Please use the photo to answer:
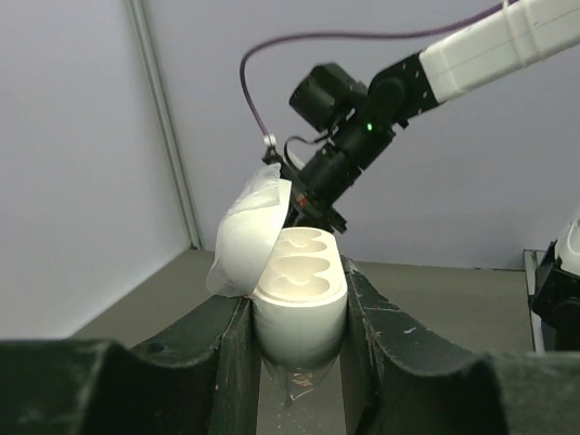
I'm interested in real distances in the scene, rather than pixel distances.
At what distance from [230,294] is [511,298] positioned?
0.648 metres

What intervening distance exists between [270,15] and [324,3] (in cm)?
10.6

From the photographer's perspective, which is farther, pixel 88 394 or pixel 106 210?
pixel 106 210

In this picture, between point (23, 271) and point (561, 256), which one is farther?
point (23, 271)

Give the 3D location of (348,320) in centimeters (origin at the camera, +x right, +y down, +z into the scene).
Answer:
(1.4, 2.5, 10.4)

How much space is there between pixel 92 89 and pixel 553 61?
0.786 metres

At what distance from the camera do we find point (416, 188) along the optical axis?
786 millimetres

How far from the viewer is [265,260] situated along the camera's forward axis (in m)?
0.104

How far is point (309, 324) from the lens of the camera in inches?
3.81

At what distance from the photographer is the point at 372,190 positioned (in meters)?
0.824

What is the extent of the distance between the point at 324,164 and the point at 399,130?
33.2cm

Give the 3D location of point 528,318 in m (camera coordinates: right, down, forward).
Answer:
(0.338, 0.143, 0.590)

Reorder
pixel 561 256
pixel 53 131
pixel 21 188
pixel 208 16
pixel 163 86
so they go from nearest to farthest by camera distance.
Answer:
pixel 561 256
pixel 21 188
pixel 53 131
pixel 208 16
pixel 163 86

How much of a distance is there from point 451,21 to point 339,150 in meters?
0.357

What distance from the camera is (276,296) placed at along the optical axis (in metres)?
0.099

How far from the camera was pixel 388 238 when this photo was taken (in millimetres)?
849

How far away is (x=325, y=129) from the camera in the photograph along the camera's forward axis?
0.487 m

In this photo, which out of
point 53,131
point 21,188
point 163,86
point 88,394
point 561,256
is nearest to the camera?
point 88,394

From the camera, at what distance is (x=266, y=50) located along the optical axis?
2.625ft

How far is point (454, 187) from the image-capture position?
2.482ft

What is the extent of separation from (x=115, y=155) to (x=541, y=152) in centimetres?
77.6

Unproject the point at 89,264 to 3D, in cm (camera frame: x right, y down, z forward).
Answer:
(-37.4, 8.7, 79.5)

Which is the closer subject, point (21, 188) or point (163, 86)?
point (21, 188)
